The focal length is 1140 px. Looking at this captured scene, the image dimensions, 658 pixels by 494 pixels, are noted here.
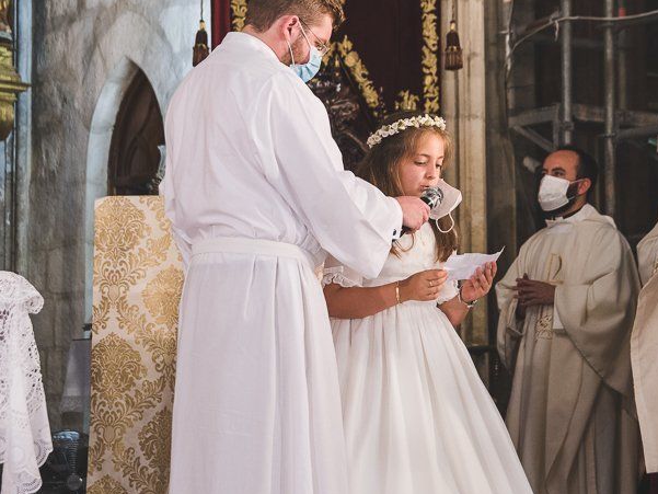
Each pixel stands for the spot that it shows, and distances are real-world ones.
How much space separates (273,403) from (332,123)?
3.11 meters

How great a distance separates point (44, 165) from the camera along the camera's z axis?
7.53 m

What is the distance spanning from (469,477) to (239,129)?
1154 mm

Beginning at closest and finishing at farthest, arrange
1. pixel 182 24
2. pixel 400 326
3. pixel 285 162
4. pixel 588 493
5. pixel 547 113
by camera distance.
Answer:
pixel 285 162, pixel 400 326, pixel 588 493, pixel 547 113, pixel 182 24

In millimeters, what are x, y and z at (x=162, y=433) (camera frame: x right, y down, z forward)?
(-570, 638, 3938)

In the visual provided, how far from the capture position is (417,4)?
5917mm

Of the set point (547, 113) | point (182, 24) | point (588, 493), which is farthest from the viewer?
point (182, 24)

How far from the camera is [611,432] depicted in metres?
4.78

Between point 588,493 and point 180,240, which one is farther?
point 588,493

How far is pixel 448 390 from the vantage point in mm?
3367

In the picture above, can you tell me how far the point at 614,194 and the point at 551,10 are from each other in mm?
1007

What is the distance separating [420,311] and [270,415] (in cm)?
91

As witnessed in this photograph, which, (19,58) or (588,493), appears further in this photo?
(19,58)

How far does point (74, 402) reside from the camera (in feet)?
20.0

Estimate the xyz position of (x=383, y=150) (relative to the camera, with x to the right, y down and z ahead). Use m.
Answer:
(0.18, -0.32, 3.75)

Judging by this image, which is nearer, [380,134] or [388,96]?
[380,134]

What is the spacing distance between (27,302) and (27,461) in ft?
1.74

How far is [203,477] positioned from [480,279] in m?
1.19

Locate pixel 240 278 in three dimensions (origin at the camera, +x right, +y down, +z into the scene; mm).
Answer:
(-218, 78, 2819)

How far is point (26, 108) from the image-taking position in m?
7.62

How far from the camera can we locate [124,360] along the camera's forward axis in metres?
3.96

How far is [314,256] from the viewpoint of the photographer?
298 cm

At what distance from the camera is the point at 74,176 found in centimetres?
737
